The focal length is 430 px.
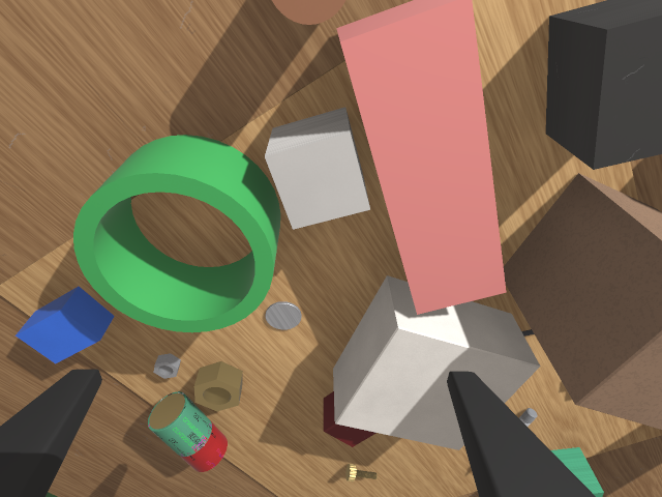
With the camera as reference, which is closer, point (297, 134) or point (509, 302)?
point (297, 134)

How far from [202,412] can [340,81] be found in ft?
0.885

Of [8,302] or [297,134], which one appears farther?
[8,302]

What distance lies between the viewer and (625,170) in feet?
0.776

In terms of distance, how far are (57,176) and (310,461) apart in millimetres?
313

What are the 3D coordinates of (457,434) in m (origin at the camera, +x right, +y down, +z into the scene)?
(0.087, 0.128, 0.292)

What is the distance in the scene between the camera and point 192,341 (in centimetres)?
30.3

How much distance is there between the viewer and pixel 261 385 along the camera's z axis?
332 millimetres

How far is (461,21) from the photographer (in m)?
0.158

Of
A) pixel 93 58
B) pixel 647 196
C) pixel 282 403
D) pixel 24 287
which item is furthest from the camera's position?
pixel 282 403

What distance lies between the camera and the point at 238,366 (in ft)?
1.045

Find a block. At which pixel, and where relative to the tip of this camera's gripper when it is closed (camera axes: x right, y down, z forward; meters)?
[317, 169], offset (0.008, -0.069, 0.076)

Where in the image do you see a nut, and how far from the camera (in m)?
[218, 378], 0.302 m

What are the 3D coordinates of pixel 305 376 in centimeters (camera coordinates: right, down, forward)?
(-1.9, 9.8, 32.7)

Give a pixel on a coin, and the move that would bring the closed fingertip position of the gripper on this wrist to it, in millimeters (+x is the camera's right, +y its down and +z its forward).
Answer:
(283, 315), offset (-17, 11, 174)

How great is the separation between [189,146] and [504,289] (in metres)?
0.179

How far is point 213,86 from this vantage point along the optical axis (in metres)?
0.209

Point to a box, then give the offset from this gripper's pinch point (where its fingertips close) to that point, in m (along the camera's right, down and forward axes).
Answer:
(418, 361), offset (0.066, 0.033, 0.136)

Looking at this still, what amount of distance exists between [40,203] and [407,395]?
0.245 metres

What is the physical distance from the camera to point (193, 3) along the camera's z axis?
0.621 ft

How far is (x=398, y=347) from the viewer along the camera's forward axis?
0.243m
